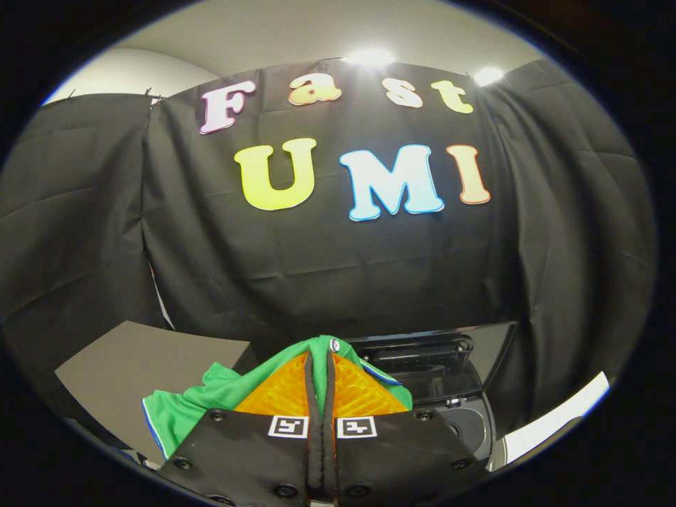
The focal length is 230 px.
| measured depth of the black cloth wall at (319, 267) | 885 mm |
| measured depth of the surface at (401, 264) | 867 mm |
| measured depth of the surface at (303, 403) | 76 mm |
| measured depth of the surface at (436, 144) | 808 mm |
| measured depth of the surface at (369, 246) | 865 mm |
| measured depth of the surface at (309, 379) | 95 mm |
